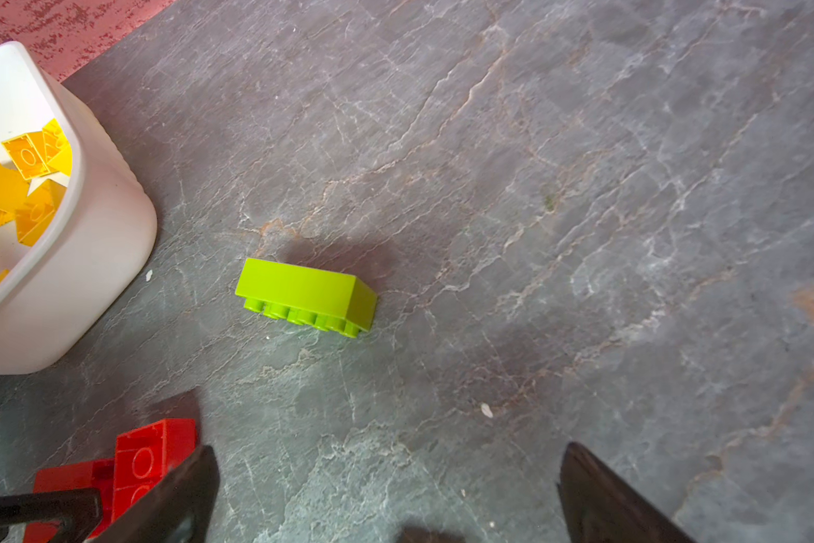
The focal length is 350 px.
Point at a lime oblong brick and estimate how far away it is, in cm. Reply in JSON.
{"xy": [326, 300], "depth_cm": 15.8}
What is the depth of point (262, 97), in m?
0.265
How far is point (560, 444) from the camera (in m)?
0.141
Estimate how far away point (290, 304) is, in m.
0.164
